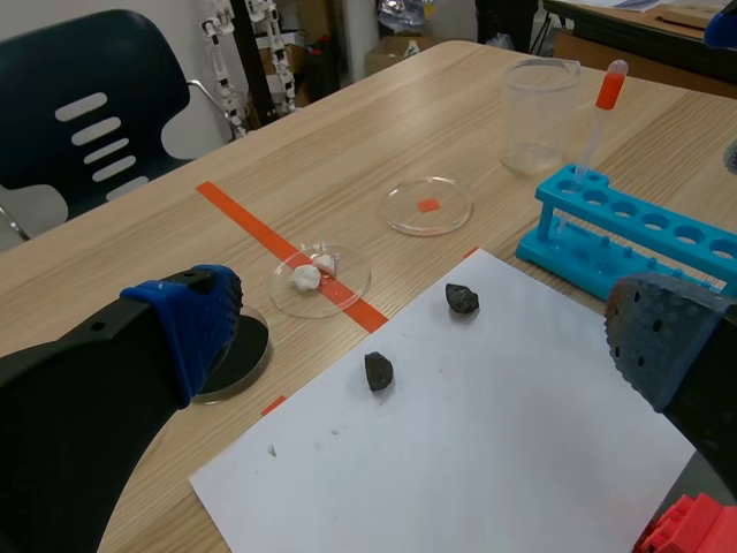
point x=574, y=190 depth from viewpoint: 34 cm
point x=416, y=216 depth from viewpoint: 46 cm
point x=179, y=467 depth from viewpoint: 30 cm
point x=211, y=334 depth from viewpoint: 10 cm
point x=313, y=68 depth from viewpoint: 217 cm
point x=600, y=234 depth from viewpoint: 41 cm
